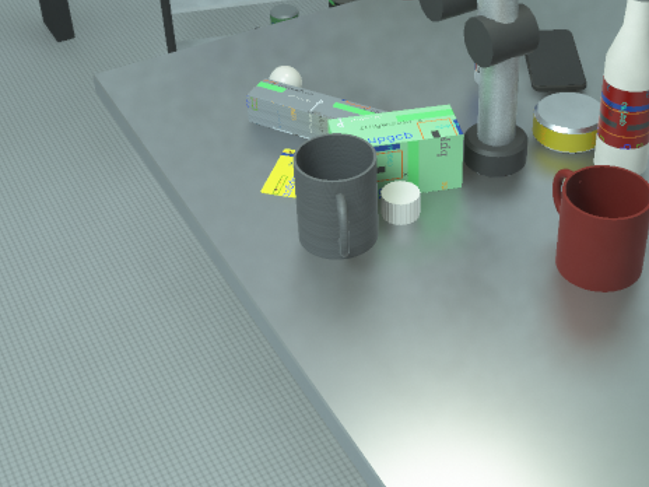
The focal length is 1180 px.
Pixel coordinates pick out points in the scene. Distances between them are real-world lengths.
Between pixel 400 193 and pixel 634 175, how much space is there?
0.248 m

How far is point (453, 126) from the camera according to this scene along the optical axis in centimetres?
126.9

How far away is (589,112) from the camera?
1.346m

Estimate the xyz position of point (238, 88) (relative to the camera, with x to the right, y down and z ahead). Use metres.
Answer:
(-0.108, -0.195, 1.482)

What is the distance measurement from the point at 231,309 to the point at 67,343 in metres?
0.333

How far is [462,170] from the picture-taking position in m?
1.289

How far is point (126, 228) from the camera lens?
2684mm

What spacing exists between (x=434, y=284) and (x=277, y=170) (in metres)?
0.261

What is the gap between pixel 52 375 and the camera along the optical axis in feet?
7.686

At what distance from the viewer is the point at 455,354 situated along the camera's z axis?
110.8cm

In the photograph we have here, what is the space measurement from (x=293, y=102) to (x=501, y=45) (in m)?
0.283

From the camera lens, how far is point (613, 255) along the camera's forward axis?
1133 mm

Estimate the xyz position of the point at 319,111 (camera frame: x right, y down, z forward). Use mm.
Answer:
(-6, -154, 1364)

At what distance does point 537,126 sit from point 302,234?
1.055ft

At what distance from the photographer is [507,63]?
1235mm

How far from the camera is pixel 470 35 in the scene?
1.235m

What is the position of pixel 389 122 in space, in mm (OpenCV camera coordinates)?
(71, -132, 1280)
